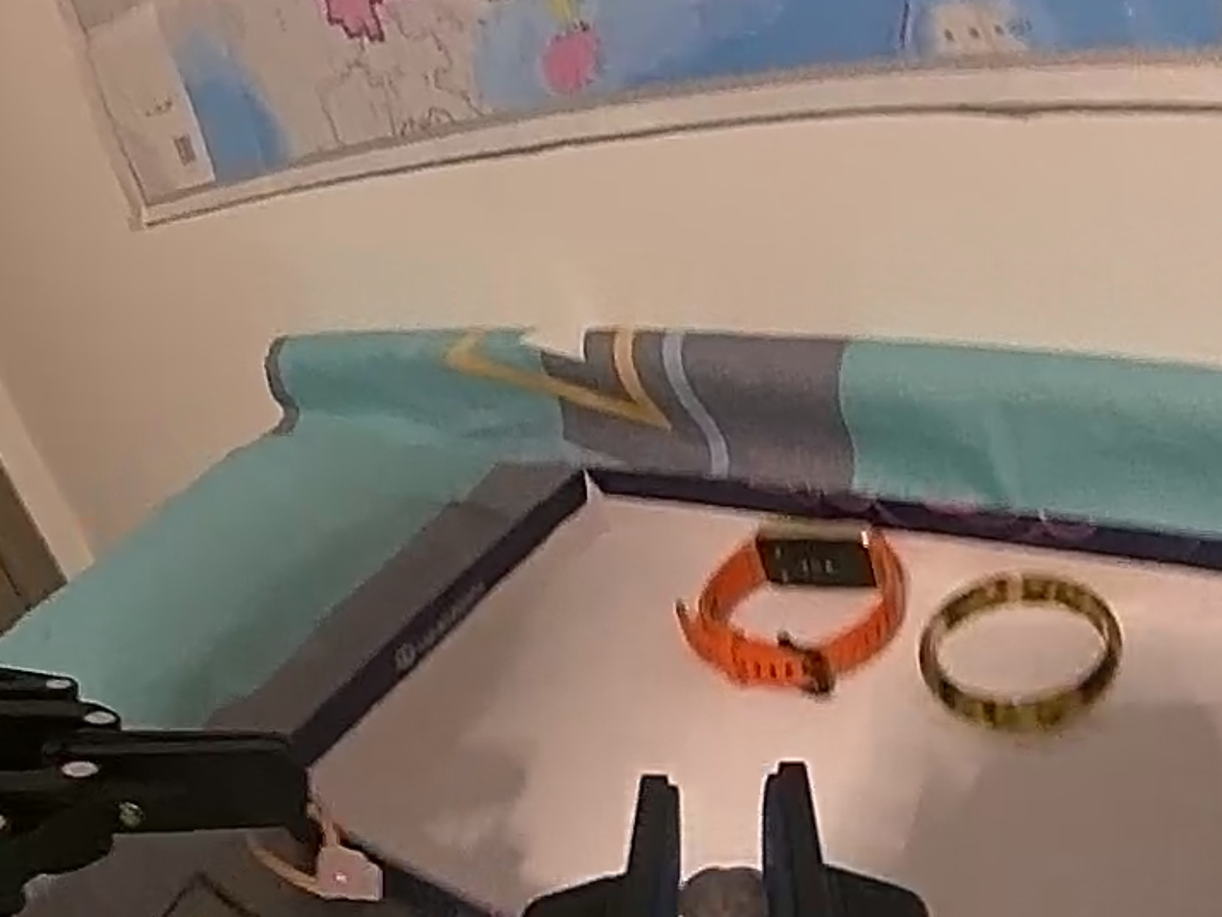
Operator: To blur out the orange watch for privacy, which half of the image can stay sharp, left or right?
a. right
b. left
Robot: b
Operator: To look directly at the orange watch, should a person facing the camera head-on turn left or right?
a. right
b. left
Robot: b
